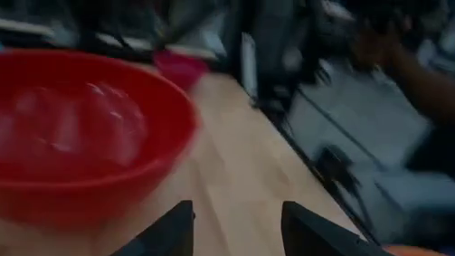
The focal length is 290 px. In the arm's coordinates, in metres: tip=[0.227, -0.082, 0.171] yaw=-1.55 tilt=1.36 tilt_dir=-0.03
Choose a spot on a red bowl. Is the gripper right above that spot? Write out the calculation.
Red bowl: at (41, 195)
Going straight down, the gripper lands: below the image
Offset right in the image ≈ -0.117 m
Offset up in the image ≈ 0.076 m
Image right, in the arm's axes = (cos(yaw), sin(yaw)) = (cos(-1.55), sin(-1.55)) = (0.021, -1.000)
Image up, in the arm's axes = (-sin(yaw), cos(yaw)) = (1.000, 0.021)
Move = offset right × image right + offset up × image up = -0.117 × (0.021, -1.000) + 0.076 × (1.000, 0.021) = (0.074, 0.119) m
Goal = tip + move = (0.227, -0.082) + (0.074, 0.119) = (0.301, 0.037) m
Distance to move = √(0.074² + 0.119²) = 0.140 m
Lined up (within 0.02 m)? 0.140 ≥ 0.02, so no
